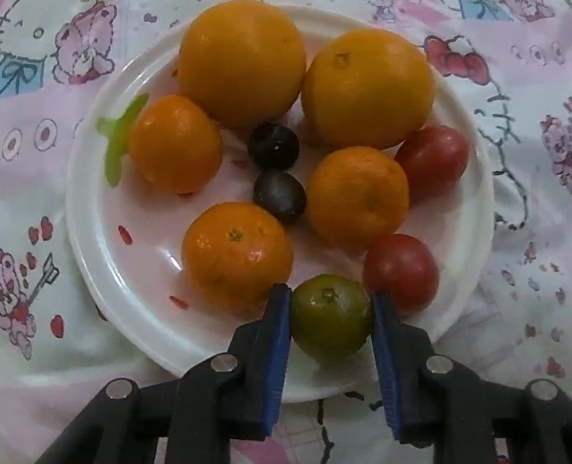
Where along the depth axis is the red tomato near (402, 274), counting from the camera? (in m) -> 0.127
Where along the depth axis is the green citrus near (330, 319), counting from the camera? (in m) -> 0.108
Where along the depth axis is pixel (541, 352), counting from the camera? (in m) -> 0.140
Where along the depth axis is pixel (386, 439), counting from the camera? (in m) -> 0.139
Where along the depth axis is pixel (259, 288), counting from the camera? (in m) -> 0.129
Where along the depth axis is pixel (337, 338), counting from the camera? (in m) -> 0.109
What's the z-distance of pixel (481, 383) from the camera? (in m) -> 0.066
